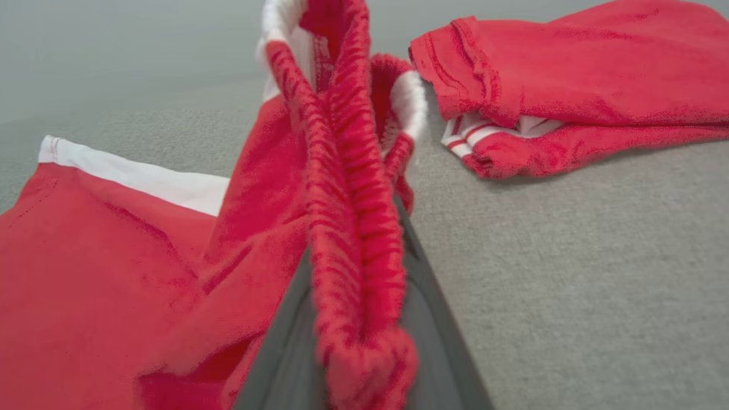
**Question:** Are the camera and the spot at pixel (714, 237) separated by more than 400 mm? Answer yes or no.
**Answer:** no

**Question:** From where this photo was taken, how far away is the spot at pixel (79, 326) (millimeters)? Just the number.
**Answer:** 166

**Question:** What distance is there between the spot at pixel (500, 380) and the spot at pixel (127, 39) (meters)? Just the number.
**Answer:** 0.708

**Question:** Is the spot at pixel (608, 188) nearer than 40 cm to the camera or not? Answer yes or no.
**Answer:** yes

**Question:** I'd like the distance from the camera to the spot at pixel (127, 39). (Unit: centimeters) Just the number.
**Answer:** 58.1

